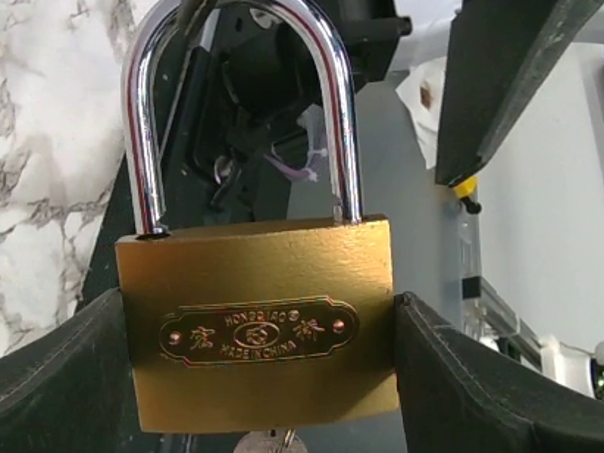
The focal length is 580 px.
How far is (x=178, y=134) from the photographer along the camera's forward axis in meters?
0.41

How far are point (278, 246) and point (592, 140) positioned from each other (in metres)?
2.69

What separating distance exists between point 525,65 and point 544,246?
2.46 m

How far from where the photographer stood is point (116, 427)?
4.86 inches

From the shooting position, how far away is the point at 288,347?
13.8 centimetres

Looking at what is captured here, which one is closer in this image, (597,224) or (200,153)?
(200,153)

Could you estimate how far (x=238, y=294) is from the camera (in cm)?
13.5

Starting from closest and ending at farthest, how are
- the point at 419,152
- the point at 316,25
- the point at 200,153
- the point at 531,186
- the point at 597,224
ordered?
1. the point at 316,25
2. the point at 200,153
3. the point at 419,152
4. the point at 597,224
5. the point at 531,186

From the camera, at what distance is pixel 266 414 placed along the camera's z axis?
0.464 ft

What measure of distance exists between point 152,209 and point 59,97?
239 mm

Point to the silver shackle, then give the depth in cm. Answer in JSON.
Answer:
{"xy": [241, 47], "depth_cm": 45.2}

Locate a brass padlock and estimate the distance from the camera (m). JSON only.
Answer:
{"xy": [256, 341], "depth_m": 0.137}

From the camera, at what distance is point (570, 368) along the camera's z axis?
934 millimetres

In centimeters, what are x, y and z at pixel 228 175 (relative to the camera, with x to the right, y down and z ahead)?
(-5.6, -3.8, 43.7)

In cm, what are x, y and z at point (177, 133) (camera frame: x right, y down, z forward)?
(-9.0, -6.7, 41.3)

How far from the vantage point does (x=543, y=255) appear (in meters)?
2.38

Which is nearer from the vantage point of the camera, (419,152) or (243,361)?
(243,361)

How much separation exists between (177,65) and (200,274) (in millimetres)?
334

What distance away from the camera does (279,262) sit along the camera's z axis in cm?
13.5
